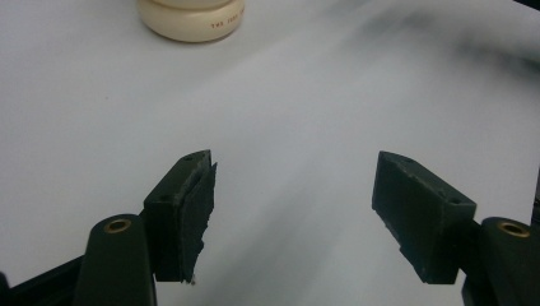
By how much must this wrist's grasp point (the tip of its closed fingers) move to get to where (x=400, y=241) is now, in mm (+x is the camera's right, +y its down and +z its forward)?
(30, 19, -30)

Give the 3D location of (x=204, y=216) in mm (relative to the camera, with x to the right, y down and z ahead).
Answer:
(-21, 20, 88)

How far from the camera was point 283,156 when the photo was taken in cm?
20.6

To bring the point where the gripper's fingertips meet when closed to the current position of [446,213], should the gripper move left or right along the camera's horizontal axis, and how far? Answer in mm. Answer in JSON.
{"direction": "right", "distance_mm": 34}

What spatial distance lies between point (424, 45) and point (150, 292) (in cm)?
36.8

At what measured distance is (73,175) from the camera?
0.579 ft

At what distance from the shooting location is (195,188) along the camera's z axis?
3.21 inches

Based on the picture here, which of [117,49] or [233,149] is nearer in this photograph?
[233,149]

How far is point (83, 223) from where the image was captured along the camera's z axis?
161 millimetres

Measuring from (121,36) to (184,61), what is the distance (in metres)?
0.07

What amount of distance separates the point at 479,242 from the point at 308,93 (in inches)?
7.75

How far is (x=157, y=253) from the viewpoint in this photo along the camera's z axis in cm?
7.1

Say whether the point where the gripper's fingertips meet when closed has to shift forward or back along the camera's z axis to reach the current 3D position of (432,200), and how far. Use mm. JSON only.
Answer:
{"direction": "back", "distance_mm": 41}

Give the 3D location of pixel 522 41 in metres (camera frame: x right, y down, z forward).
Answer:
(0.324, -0.143, 0.353)

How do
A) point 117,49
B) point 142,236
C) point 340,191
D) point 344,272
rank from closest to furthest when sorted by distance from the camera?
point 142,236, point 344,272, point 340,191, point 117,49

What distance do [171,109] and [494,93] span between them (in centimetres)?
31.9

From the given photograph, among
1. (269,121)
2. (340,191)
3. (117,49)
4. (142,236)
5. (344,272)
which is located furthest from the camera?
(117,49)

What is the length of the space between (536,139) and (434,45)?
0.469ft

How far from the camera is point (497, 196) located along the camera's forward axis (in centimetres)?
21.2

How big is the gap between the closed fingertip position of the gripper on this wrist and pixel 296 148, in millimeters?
99

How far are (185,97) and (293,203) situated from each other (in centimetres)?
12.2

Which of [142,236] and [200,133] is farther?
[200,133]

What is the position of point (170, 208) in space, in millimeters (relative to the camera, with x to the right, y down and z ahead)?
(-25, 14, 68)

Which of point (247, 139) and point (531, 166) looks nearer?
point (247, 139)

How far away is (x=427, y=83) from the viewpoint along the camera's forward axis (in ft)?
0.92

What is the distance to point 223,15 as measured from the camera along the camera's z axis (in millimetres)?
249

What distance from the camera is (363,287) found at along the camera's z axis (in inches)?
6.37
